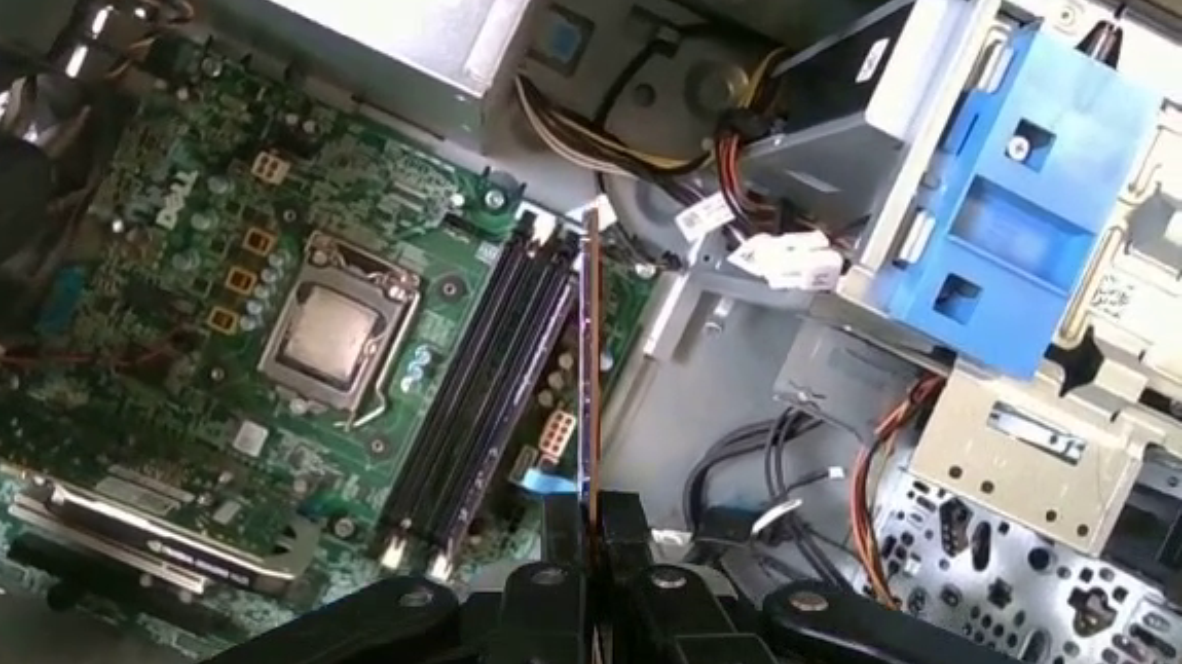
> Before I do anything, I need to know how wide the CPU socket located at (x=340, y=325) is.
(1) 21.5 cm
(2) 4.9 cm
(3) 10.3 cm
(2)
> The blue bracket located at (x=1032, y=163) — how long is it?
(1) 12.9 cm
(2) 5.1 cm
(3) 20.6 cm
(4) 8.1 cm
(4)
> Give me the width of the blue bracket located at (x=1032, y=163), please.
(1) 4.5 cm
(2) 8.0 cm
(1)
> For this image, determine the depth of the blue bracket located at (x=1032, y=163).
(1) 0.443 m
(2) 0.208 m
(2)
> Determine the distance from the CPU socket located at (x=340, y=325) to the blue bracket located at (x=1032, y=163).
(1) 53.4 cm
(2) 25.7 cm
(2)
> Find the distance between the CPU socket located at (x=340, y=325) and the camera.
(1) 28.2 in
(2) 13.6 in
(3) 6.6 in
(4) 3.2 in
(2)
